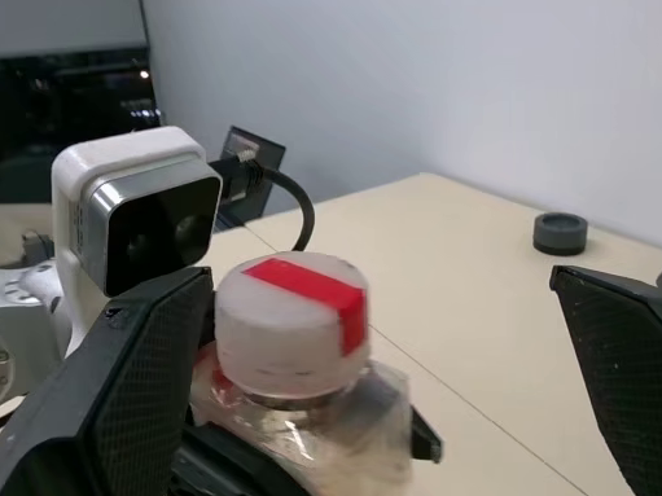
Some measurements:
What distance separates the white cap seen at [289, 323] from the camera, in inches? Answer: Around 4.6in.
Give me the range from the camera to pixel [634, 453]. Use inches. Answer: About 3.0in from the camera.
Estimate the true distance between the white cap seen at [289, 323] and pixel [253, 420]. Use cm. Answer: I get 2.9cm.
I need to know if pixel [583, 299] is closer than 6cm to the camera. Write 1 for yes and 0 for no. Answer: 0
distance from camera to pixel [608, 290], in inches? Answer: Close to 3.3in.
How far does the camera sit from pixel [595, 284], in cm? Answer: 8.8cm, roughly.
